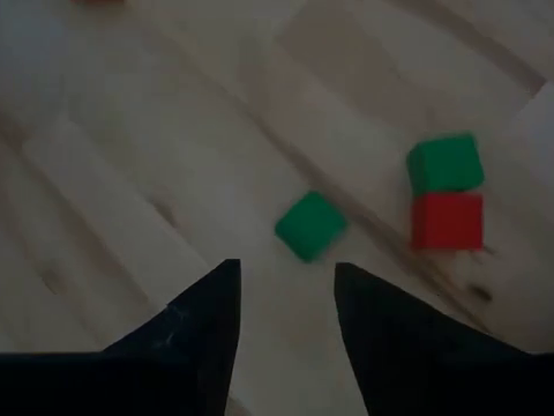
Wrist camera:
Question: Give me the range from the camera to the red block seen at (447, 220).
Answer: From where the picture was taken, the red block seen at (447, 220) is about 20.2 centimeters away.

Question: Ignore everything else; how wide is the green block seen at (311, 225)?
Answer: The physical width of the green block seen at (311, 225) comes out to 3.7 centimeters.

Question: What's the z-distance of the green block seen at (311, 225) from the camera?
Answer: Seen from the camera, the green block seen at (311, 225) lies at a depth of 22.5 centimeters.

